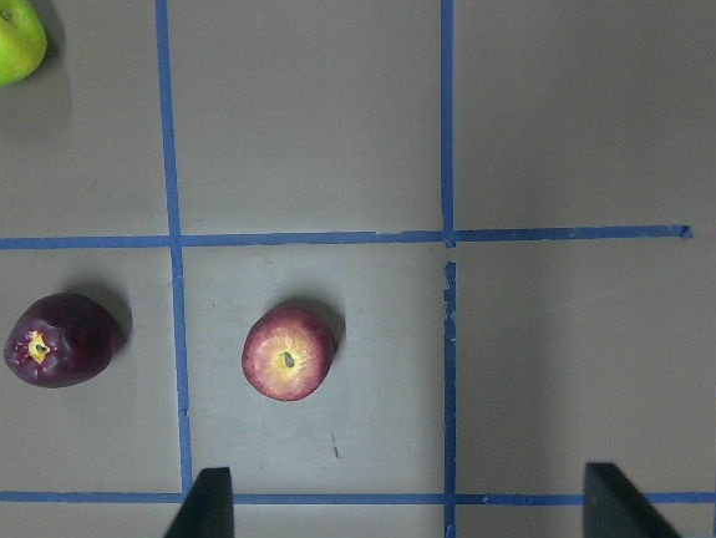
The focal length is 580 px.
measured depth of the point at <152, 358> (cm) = 52.1
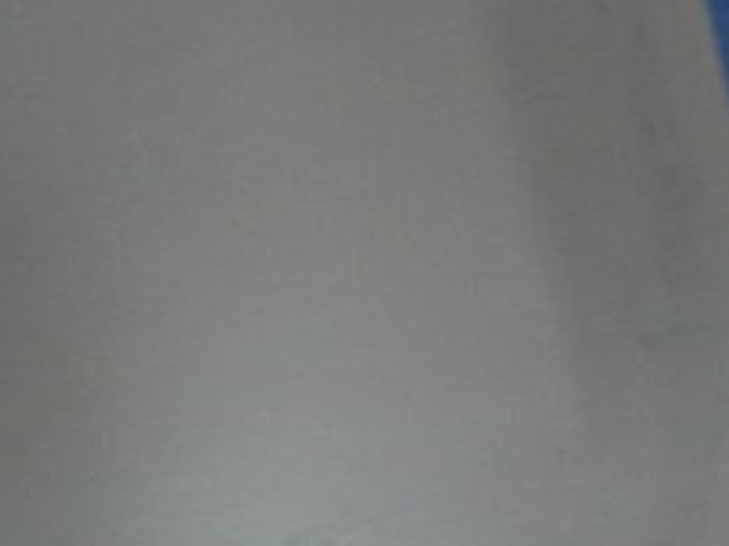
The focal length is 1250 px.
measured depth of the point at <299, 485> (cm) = 29.4
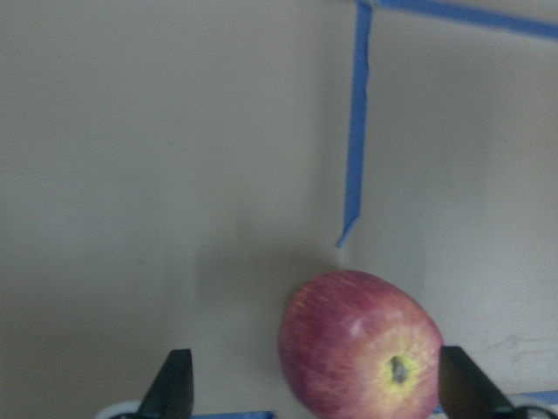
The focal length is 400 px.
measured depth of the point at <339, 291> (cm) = 20.3
